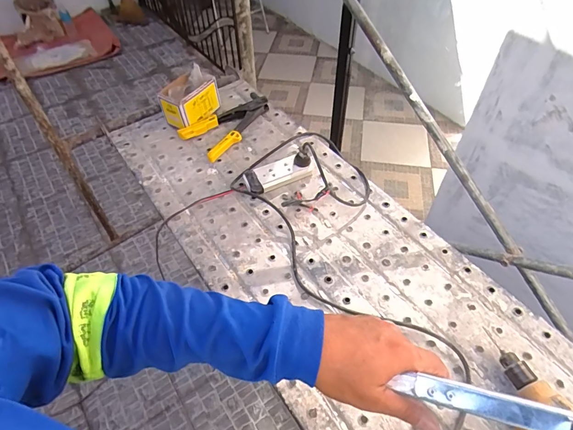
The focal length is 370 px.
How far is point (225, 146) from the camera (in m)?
0.88
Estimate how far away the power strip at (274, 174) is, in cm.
81.4
